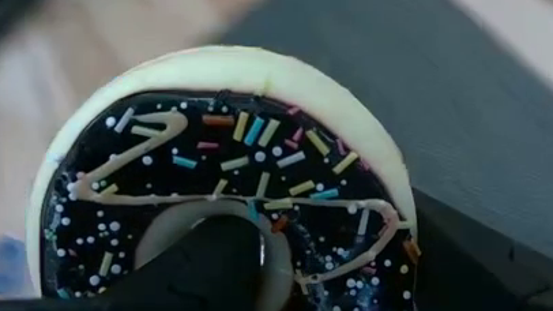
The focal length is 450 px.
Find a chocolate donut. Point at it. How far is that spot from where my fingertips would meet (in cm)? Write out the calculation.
Where the fingertips would meet: at (331, 204), depth ≈ 10.9 cm
Chocolate donut: at (166, 146), depth ≈ 7.5 cm
Ahead = object depth − fingertip depth = 7.5 − 10.9 = -3.4 cm
Right of the fingertips ≈ -3.1 cm
Down from the fingertips ≈ -1.6 cm
Distance = √(ahead² + right² + down²) = √((-3.4)² + (-3.1)² + (-1.6)²) = 4.9 cm
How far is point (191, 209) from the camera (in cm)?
7.8
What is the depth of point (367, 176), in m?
0.08
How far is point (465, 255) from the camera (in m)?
0.07
